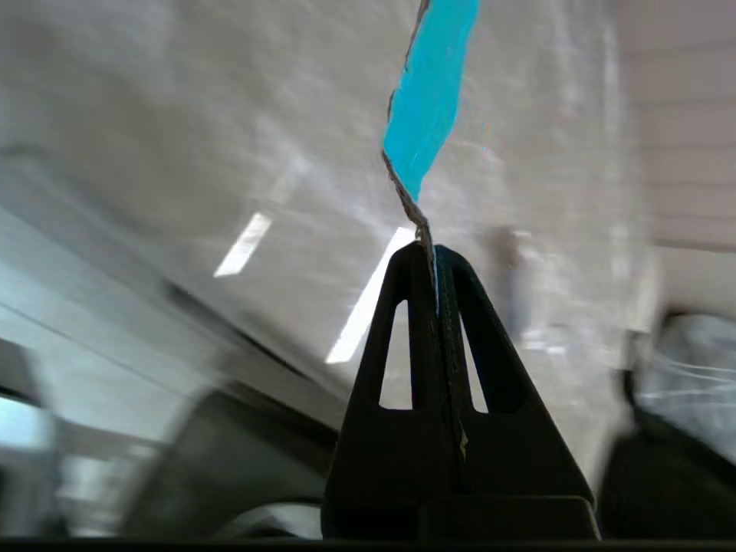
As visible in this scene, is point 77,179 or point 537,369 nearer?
point 77,179

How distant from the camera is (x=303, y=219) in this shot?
0.252 metres

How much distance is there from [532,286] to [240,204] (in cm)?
31.5

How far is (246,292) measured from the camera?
234mm

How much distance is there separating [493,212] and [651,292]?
53.9cm

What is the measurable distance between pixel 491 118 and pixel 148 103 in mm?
253

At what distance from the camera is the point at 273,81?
0.746 ft

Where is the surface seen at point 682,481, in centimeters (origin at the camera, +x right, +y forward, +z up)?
(45.0, 68.4, -29.3)

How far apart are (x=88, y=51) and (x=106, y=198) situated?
1.98 inches

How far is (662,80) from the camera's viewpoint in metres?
0.604

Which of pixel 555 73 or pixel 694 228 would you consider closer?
pixel 555 73

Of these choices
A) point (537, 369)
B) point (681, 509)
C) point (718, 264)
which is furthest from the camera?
point (718, 264)

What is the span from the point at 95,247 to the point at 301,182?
9.7 cm

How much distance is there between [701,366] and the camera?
83.4cm

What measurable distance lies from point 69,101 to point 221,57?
0.063 m

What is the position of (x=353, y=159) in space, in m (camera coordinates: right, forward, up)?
(-0.008, 0.271, 0.063)

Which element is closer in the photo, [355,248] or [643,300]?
[355,248]

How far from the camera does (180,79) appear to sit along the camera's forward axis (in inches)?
7.77

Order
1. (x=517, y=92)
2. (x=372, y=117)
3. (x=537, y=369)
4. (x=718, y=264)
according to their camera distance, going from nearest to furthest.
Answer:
(x=372, y=117)
(x=517, y=92)
(x=537, y=369)
(x=718, y=264)

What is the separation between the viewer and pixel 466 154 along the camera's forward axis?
349 mm

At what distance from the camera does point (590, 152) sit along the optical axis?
1.693 feet

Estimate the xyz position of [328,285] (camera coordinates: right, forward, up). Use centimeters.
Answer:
(-2.1, 27.1, -0.5)

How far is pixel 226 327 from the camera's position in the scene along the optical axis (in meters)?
0.235
